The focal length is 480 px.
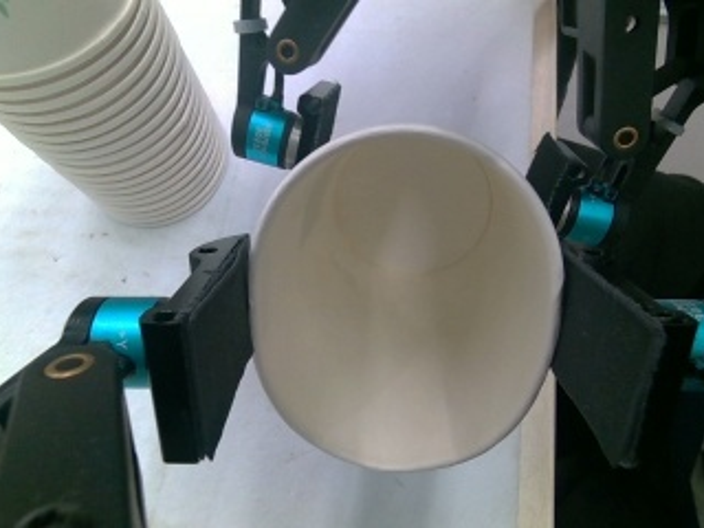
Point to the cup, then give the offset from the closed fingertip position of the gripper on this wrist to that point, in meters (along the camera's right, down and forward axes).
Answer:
(403, 320), offset (0.004, 0.007, 0.012)

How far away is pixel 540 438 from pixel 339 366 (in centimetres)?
12.1

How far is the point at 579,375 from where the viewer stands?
8.6cm

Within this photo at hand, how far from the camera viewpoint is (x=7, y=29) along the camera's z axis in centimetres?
12.7

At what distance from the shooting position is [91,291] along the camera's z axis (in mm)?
223

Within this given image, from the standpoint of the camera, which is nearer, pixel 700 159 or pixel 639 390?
pixel 639 390

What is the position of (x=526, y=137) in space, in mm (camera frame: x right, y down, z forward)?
(87, -63, 236)

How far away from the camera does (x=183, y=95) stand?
0.187 m

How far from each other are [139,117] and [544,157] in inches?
5.42

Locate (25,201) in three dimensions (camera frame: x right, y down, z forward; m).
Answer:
(-0.166, -0.032, 0.242)

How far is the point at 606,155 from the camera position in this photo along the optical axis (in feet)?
0.354

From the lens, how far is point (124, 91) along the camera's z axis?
0.160m

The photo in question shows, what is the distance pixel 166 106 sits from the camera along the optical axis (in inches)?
7.05

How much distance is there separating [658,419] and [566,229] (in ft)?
0.199

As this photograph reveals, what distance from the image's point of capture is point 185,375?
0.072 m

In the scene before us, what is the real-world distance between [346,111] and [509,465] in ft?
0.596

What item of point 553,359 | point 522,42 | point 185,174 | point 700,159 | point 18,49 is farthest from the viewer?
point 700,159

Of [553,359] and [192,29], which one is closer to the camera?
[553,359]
